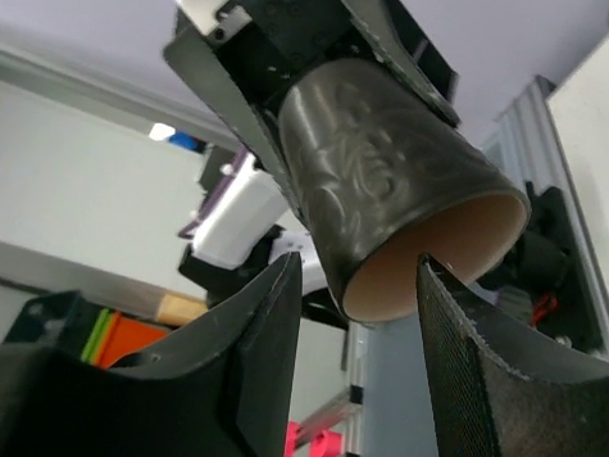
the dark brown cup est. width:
5.6 centimetres
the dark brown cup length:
9.2 centimetres
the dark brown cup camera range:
13.8 centimetres
